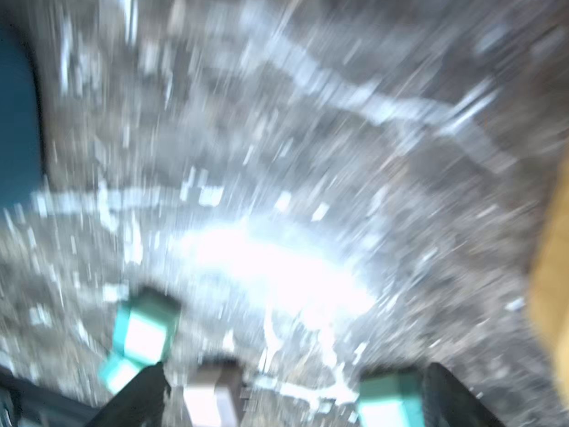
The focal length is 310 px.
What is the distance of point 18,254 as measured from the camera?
0.29 metres

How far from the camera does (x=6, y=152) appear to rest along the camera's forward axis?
213 mm

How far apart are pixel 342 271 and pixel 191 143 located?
0.473ft

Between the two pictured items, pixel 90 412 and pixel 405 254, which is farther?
pixel 90 412

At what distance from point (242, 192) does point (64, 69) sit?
16.3 centimetres

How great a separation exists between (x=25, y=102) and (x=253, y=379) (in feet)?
0.90

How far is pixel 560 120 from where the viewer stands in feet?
0.59

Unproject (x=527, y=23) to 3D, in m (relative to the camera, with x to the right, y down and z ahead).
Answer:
(0.138, -0.101, 0.170)

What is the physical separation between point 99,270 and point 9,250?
3.81 inches

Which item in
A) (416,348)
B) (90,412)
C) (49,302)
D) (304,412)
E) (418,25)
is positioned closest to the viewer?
(418,25)

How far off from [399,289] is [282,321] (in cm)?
9.7

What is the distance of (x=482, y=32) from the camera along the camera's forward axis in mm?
175

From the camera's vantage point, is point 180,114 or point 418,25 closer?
point 418,25

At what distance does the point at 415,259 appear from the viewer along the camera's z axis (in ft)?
0.73

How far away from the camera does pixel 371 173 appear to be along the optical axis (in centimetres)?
21.0

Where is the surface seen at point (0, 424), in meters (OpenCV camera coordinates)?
(-0.316, 0.217, 0.355)

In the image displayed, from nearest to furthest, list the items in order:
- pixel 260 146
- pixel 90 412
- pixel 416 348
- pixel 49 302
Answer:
pixel 260 146 < pixel 416 348 < pixel 49 302 < pixel 90 412

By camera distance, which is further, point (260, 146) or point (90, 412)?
point (90, 412)

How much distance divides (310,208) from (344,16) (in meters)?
0.12

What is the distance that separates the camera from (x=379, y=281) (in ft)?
0.76

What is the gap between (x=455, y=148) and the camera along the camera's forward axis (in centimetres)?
19.6

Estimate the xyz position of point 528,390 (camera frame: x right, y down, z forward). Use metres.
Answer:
(0.181, 0.122, 0.232)

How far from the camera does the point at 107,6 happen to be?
0.21 meters
